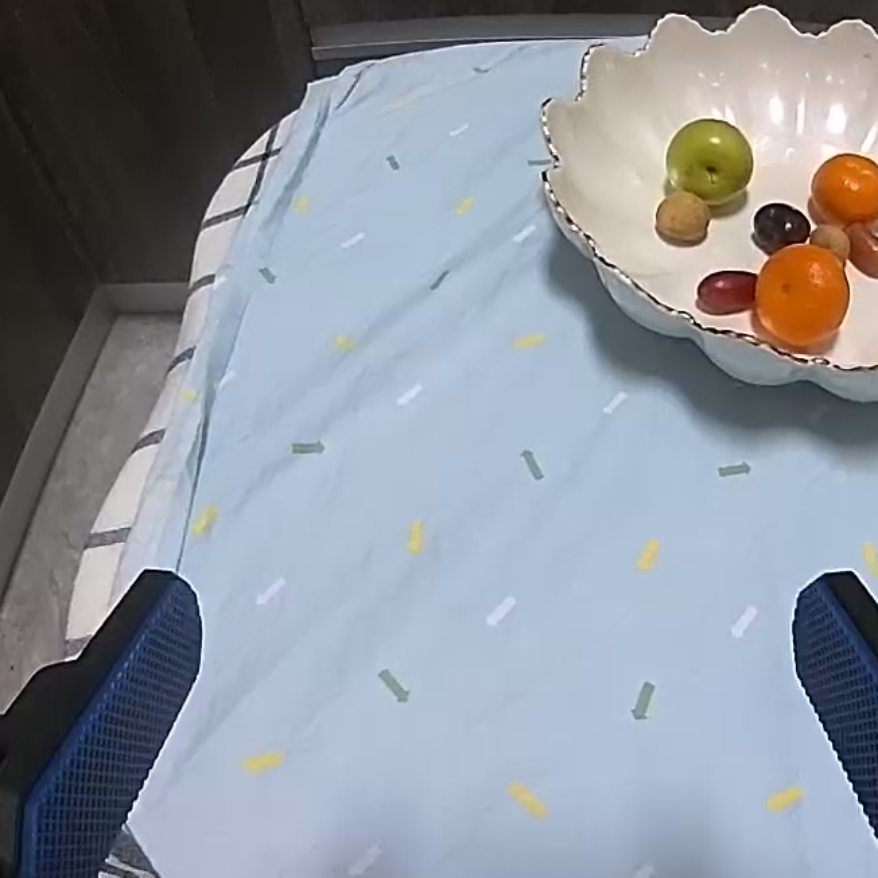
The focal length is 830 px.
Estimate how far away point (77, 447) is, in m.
0.970
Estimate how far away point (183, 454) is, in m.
0.368
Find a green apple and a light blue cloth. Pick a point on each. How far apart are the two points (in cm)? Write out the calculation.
Green apple: at (711, 160), depth ≈ 42.3 cm
Light blue cloth: at (494, 793), depth ≈ 27.2 cm
Difference in the image plane ≈ 28.8 cm
Depth difference = 42.3 - 27.2 = 15.1 cm
Distance = sqrt(difference in the image plane^2 + depth difference^2) = sqrt(28.8^2 + 15.1^2) = 32.5 cm
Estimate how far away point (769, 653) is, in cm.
29.8
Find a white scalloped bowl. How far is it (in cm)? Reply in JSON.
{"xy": [809, 94], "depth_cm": 47.6}
